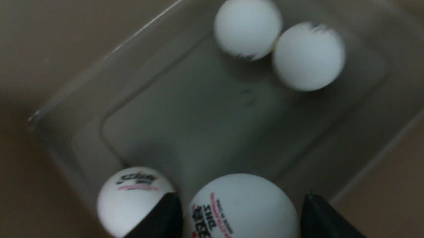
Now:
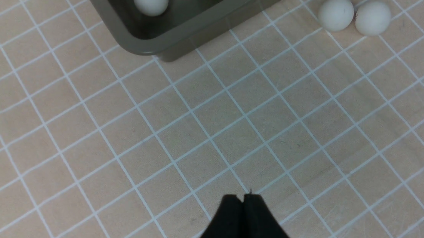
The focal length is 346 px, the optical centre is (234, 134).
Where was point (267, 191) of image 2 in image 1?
out of view
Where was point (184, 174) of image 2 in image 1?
out of view
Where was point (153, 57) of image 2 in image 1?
out of view
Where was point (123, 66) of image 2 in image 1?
out of view
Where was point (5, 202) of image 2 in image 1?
out of view
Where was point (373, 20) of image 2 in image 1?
out of view
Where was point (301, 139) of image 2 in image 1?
out of view
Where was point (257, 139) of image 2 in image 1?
out of view
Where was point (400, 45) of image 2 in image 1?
out of view
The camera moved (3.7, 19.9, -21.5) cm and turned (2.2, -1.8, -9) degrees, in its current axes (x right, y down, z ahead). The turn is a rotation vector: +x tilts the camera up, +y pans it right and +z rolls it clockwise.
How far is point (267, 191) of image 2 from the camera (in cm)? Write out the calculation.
In image 1: out of view, so can't triangulate
Depth ≈ 36.9 cm
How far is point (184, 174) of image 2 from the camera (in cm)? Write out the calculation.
In image 1: out of view, so can't triangulate
Depth ≈ 37.3 cm
